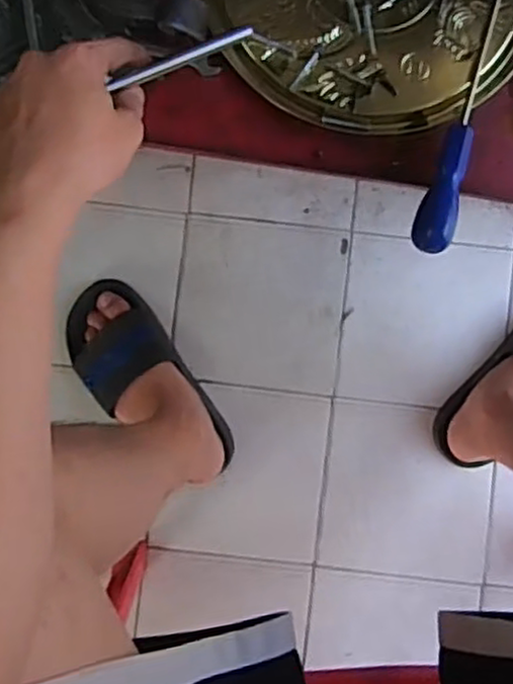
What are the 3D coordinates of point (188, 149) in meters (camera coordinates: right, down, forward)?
(-0.051, -0.145, 0.524)

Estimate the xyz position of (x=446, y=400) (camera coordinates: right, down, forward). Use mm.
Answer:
(226, 68, 832)

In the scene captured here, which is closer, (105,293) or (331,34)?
(331,34)

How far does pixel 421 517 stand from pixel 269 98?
535mm

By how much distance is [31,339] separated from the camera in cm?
34.1

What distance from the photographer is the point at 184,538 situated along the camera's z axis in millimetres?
870

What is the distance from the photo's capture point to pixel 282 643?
0.465 metres

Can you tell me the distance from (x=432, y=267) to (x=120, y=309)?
37.3 cm

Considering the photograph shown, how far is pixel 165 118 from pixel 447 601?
0.640m

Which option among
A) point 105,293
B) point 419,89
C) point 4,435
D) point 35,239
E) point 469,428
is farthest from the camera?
point 105,293

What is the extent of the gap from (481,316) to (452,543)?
0.269 metres

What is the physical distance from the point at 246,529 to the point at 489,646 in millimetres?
459

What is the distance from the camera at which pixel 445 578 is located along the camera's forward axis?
838 mm

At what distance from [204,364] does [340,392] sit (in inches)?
6.50

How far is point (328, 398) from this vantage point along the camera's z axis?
0.846 m

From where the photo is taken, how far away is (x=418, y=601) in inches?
33.55

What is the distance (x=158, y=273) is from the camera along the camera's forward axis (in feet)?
2.824

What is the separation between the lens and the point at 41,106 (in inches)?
14.99

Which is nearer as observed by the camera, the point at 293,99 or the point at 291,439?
the point at 293,99

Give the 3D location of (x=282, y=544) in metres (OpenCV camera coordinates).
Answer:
(0.033, 0.238, 0.865)

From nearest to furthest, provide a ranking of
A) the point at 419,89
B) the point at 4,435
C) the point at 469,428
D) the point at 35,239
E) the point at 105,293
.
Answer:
the point at 4,435 < the point at 35,239 < the point at 419,89 < the point at 469,428 < the point at 105,293

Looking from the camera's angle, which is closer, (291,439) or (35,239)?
(35,239)

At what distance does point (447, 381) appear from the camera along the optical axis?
83.6cm
